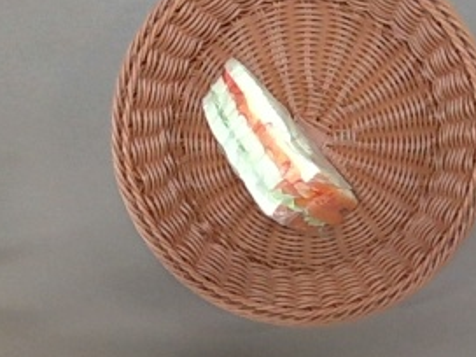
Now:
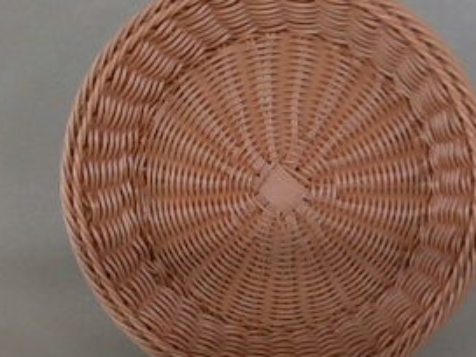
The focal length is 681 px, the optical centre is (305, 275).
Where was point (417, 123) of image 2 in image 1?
[418, 62]
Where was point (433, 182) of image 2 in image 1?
[439, 113]
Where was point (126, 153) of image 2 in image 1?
[164, 128]
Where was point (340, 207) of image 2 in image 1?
[360, 148]
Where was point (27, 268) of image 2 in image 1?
[87, 247]
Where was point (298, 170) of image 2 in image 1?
[319, 120]
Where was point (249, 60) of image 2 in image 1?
[261, 29]
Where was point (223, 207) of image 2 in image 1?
hidden
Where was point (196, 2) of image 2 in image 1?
out of view
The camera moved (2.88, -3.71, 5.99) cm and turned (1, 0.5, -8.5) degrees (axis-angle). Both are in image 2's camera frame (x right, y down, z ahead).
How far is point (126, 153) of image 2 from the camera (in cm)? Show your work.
Match in image 1: (164, 128)
Lens distortion: small
Corrected for the turn = (164, 128) rotated by (-1, -0.5, 8.5) degrees = (181, 121)
Disparity in x = 181 − 126 = 55 px
Pixels from centre = 181 − 305 = -124 px
Depth = (focal length × move right − pixels from centre × move ahead) ÷ disparity = (681 × 2.88 − (-124) × 5.99) ÷ 55 = (1961.28 − (-742.76)) ÷ 55 = 2704.04 ÷ 55 = 49.2 cm
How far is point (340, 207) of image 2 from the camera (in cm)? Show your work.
Match in image 1: (360, 148)
Lens distortion: small
Corrected for the turn = (360, 148) rotated by (-1, -0.5, 8.5) degrees = (371, 169)
Disparity in y = 169 − 207 = -38 px
Pixels from centre = 169 − 275 = -106 px
Depth = (focal length × move down − pixels from centre × move ahead) ÷ disparity = (681 × (-3.71) − (-106) × 5.99) ÷ (-38) = (-2526.51 − (-634.94)) ÷ (-38) = -1891.57 ÷ (-38) = 49.8 cm
